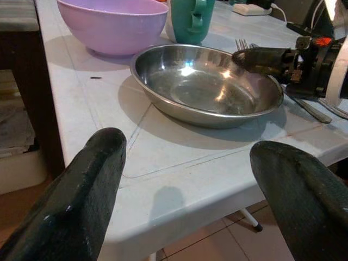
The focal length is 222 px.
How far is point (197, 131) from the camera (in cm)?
21.4
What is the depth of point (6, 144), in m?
0.771
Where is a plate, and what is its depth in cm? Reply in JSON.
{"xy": [207, 87], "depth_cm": 27.7}
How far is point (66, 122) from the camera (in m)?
0.195
